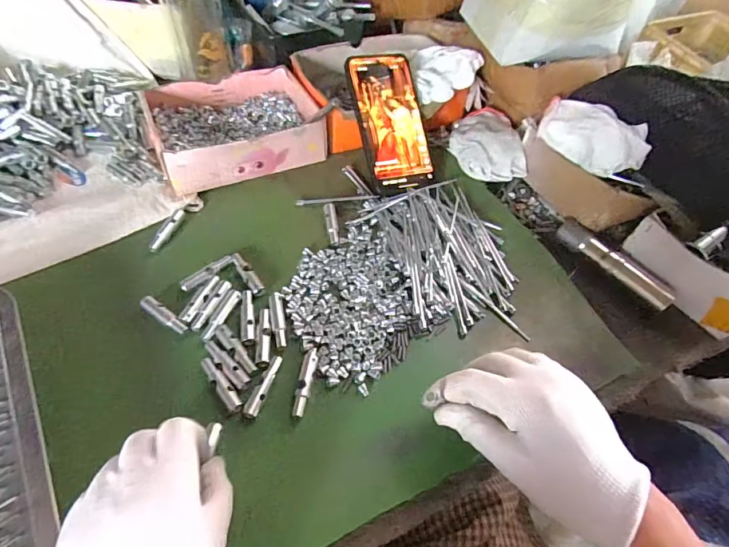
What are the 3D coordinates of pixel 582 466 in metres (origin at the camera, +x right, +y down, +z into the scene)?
(0.119, 0.105, 0.234)

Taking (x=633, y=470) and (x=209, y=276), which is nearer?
(x=633, y=470)

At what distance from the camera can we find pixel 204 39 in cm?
48.2

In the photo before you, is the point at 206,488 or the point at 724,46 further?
the point at 724,46

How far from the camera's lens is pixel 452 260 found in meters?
0.417

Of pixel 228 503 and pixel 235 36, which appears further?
pixel 235 36

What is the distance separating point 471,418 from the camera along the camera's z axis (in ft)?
0.885

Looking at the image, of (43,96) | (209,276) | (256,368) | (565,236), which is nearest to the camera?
(256,368)

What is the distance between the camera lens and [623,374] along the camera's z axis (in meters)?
0.372

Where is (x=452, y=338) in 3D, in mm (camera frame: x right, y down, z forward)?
(77, 57, 376)

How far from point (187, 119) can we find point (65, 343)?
288mm

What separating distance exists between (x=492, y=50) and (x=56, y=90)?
1.655 ft

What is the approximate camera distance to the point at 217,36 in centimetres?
49.3

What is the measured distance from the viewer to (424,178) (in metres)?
0.479

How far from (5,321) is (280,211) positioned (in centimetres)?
25.1

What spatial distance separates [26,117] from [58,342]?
0.289m

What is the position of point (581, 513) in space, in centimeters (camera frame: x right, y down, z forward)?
(11.9, 13.1, 23.4)

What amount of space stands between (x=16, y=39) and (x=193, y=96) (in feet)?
0.798

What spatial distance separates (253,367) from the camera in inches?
13.58

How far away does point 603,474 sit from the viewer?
0.231m

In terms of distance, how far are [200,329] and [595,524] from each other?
0.306 meters

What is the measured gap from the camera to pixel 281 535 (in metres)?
0.281

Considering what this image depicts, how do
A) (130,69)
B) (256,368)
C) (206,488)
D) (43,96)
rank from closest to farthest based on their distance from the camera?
(206,488), (256,368), (43,96), (130,69)
